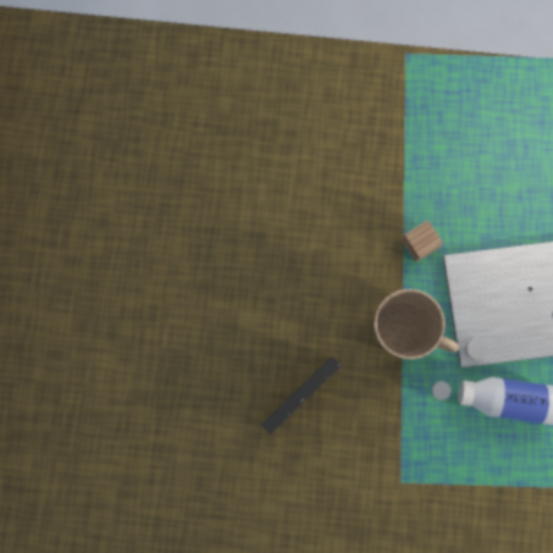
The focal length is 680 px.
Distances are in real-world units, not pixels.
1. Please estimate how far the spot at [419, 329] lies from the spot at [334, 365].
13 centimetres
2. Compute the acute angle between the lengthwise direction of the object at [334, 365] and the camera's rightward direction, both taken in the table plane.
43 deg
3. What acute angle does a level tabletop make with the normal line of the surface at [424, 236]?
90 deg
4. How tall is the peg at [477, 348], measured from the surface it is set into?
1 centimetre
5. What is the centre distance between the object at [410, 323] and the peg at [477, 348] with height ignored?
10 centimetres
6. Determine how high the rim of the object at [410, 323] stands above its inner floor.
8 centimetres
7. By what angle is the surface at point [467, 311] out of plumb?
90 deg
